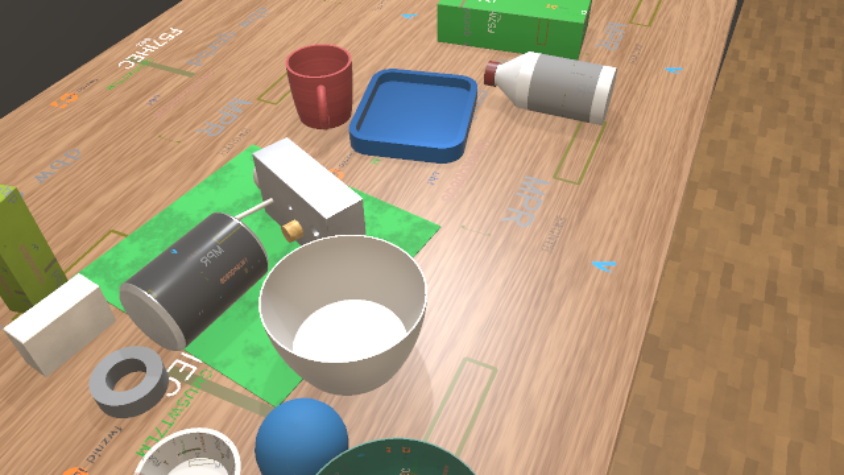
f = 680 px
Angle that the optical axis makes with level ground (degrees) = 44 deg
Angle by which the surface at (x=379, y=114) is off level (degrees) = 0 deg
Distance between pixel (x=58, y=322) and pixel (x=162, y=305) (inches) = 3.8 in
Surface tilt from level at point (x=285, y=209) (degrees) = 90 deg
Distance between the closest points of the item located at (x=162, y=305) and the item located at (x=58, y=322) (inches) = 0.8 in
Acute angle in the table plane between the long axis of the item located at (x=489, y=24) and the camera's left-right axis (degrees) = 17 deg
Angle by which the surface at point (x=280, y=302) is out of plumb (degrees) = 14 deg
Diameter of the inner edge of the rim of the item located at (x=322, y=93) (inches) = 2.8 in
